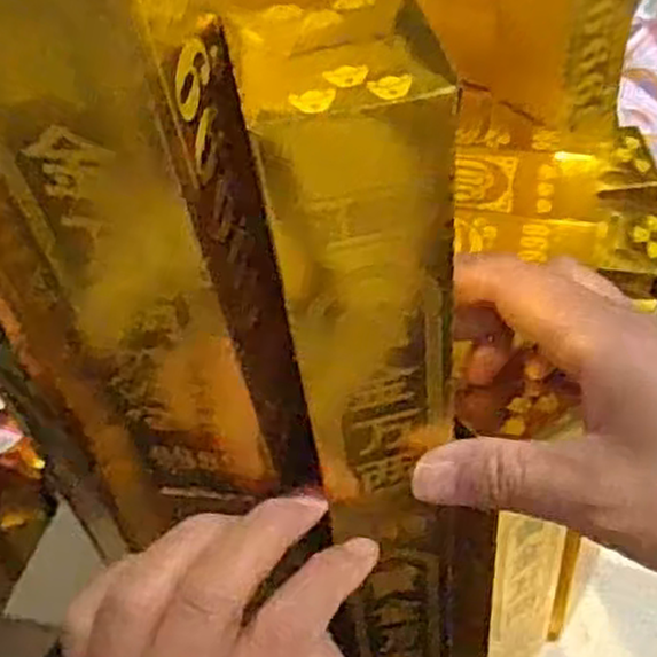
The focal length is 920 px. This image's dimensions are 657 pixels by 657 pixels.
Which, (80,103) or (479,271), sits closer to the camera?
(80,103)

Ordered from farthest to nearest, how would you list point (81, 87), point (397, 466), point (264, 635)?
point (397, 466), point (264, 635), point (81, 87)

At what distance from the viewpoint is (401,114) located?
0.188 metres

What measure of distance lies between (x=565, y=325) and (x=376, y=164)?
0.098 meters

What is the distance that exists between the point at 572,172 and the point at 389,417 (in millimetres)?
179

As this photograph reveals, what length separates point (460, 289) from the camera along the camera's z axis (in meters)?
0.282

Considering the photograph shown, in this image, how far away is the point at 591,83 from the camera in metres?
0.411

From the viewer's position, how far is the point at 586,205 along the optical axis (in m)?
0.381

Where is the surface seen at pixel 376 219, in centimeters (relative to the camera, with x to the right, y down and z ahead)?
(1.1, -2.4, 20.9)

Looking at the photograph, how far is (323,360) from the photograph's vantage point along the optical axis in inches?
9.55

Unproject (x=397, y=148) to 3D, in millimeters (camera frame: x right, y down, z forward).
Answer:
(15, -37, 194)

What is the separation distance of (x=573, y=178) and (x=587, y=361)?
0.500 ft

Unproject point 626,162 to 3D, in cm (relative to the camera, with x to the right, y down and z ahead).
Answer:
(13.1, -7.3, 39.6)

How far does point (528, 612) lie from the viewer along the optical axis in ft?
1.367

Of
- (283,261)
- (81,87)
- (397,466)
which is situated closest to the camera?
(81,87)

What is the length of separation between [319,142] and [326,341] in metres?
0.062

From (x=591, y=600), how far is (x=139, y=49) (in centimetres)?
42.8

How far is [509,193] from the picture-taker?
0.390 metres

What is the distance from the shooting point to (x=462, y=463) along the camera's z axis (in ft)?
0.923

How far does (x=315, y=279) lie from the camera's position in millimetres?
221

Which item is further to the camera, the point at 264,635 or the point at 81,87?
the point at 264,635

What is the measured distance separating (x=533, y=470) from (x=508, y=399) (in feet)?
0.177

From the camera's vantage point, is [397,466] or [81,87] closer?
[81,87]
